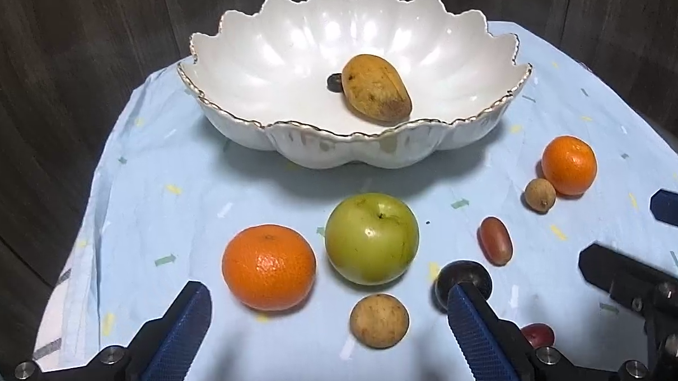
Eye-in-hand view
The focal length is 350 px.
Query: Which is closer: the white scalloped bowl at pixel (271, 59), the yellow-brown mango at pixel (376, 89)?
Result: the yellow-brown mango
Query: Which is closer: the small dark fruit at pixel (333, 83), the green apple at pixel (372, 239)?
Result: the green apple
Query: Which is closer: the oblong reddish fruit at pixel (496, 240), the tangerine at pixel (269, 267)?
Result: the tangerine
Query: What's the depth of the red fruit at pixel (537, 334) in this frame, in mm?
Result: 135 mm
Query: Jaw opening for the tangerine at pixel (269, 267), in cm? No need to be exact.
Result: 5 cm
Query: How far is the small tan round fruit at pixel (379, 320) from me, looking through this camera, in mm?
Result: 146 mm
